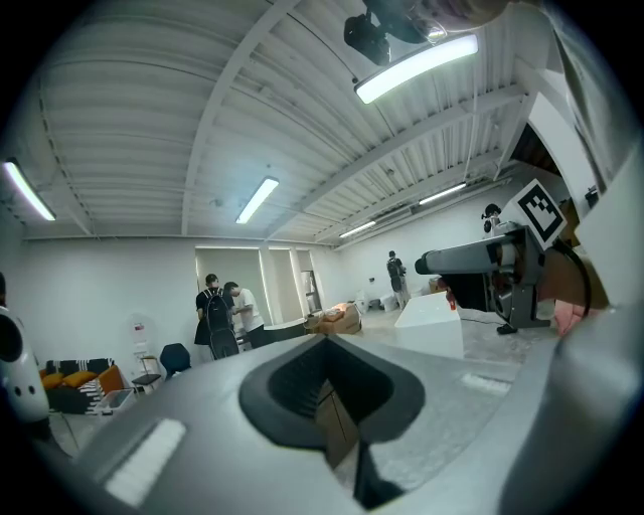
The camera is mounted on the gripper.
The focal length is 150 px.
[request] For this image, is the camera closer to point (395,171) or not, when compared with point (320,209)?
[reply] Yes
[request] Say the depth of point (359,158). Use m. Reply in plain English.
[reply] The scene depth at point (359,158) is 1.86 m.
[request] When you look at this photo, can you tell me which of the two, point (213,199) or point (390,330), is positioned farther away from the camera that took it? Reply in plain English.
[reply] Checking point (213,199) against point (390,330), the farther from the camera turns out to be point (390,330).
